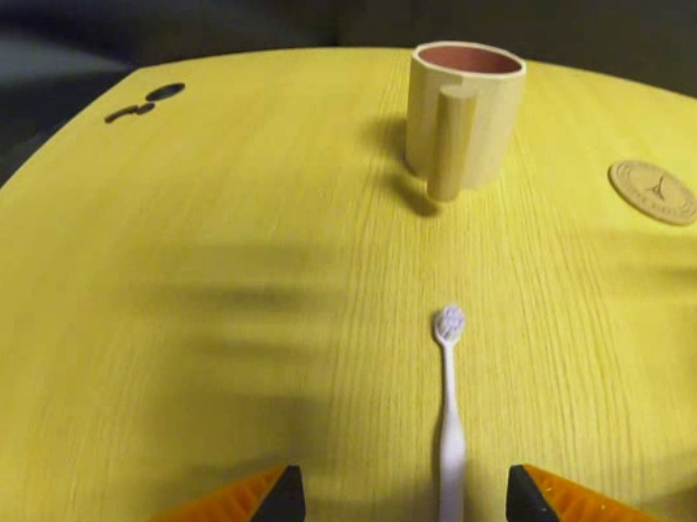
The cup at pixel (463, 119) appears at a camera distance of 0.211 metres.
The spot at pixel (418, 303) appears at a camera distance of 0.218 metres.
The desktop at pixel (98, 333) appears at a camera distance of 0.215 metres.
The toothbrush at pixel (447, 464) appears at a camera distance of 0.153 metres.
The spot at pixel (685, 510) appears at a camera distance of 0.115 metres.
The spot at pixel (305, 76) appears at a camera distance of 0.444 metres.
